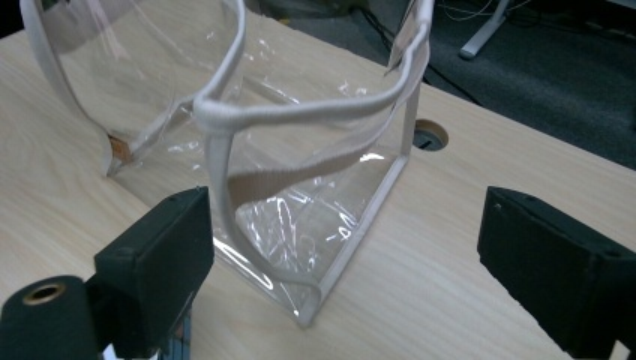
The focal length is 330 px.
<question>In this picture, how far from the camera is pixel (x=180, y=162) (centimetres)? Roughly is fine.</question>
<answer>About 33 cm.</answer>
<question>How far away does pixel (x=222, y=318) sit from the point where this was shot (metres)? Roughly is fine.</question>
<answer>About 0.25 m.</answer>
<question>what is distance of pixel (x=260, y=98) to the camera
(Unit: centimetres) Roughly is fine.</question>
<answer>About 40 cm.</answer>
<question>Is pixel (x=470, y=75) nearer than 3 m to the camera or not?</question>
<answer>Yes.</answer>
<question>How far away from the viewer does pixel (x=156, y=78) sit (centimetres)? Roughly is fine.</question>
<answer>About 41 cm.</answer>
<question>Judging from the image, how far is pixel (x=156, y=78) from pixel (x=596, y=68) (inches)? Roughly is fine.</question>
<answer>About 76 in.</answer>
